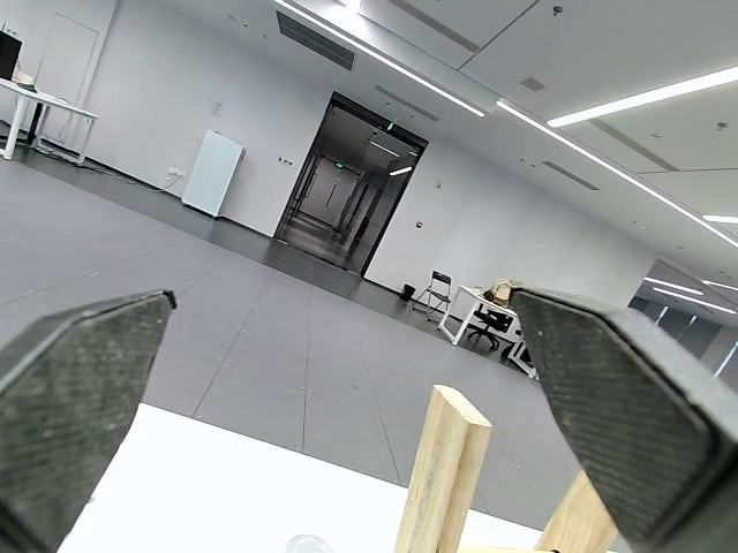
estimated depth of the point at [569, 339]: 0.072 meters.
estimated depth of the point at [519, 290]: 0.092 meters.
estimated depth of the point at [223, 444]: 0.401 meters.
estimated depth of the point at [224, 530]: 0.313 meters.
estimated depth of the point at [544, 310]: 0.080 meters.
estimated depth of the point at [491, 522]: 0.472 meters.
